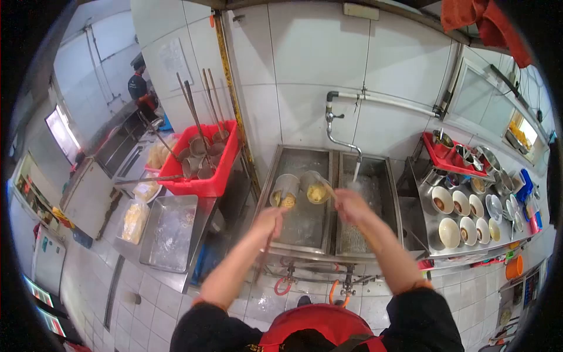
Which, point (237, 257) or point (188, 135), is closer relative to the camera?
point (237, 257)

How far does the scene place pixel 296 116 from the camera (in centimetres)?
88.2

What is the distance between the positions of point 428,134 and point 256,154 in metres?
1.034

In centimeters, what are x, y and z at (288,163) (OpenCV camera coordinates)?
(1.4, -10.9, 99.8)

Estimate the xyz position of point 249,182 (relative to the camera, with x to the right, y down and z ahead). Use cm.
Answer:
(-24.5, -0.1, 119.9)

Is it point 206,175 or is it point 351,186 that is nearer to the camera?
point 206,175

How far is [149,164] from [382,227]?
1.213m

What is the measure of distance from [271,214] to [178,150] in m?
0.726

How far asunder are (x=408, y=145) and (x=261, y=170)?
3.107 ft

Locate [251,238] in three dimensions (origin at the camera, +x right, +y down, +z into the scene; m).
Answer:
(-0.080, 0.130, 0.403)

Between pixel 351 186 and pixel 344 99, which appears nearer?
pixel 344 99

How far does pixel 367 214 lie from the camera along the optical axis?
38.5 cm

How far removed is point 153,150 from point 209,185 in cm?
52.5

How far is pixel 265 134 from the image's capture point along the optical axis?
1009mm

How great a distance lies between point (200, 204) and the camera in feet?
2.349

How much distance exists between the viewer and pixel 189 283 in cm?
57.5

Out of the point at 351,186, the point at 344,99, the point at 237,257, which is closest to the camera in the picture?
the point at 237,257

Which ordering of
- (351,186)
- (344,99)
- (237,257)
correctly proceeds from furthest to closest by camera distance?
1. (351,186)
2. (344,99)
3. (237,257)

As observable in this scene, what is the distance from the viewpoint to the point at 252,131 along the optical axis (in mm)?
1005

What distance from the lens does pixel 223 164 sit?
749 mm

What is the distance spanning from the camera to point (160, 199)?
786mm

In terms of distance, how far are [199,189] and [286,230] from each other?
42.0 cm

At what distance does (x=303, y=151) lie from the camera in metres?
1.000
